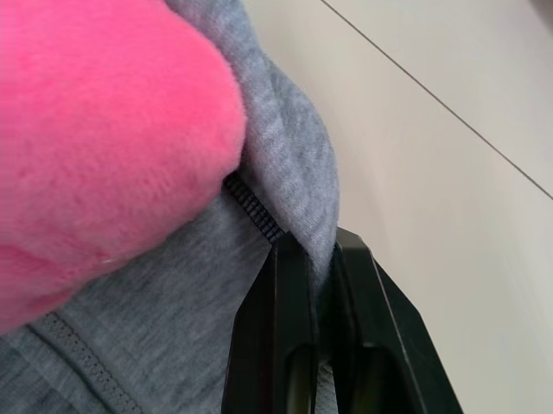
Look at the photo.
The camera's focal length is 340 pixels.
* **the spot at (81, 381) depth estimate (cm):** 8.4
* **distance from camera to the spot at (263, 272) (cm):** 6.8
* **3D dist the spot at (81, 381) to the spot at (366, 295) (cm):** 7.4
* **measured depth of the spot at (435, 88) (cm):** 19.1
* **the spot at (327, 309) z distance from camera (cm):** 7.1
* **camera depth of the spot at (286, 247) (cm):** 7.0
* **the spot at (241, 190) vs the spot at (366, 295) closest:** spot at (366, 295)
